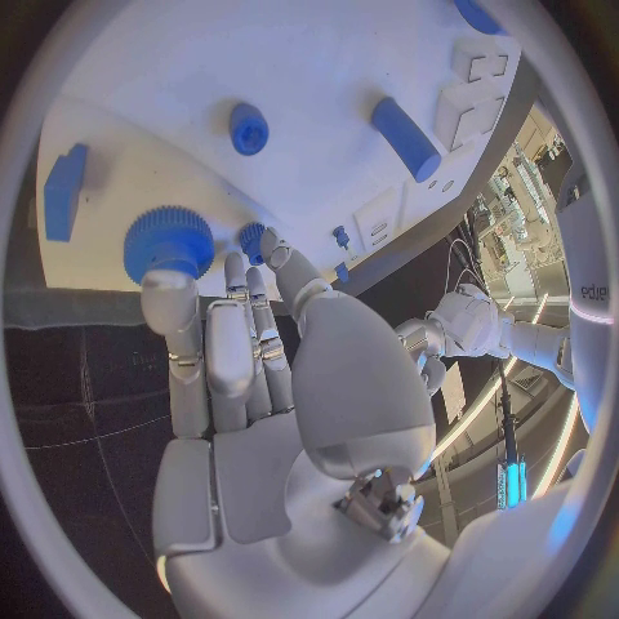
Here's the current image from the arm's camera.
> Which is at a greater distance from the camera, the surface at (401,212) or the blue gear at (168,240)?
surface at (401,212)
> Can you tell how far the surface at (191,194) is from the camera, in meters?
0.076
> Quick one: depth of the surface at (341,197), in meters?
0.143
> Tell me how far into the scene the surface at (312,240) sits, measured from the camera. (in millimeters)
189
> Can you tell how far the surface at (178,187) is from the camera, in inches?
2.7
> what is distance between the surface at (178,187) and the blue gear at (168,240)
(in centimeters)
2.4
